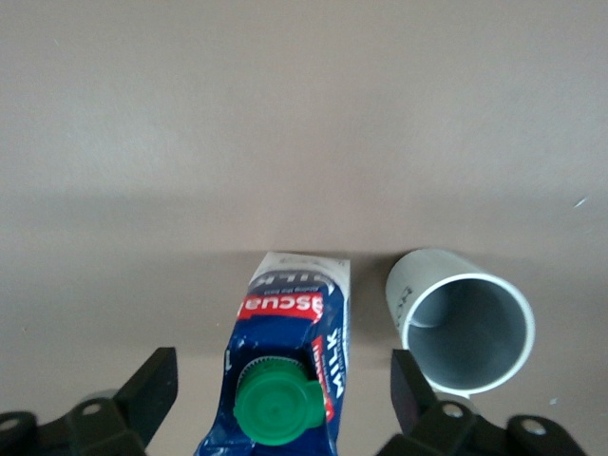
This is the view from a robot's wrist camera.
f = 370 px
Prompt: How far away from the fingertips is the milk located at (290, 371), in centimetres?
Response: 1.6 cm.

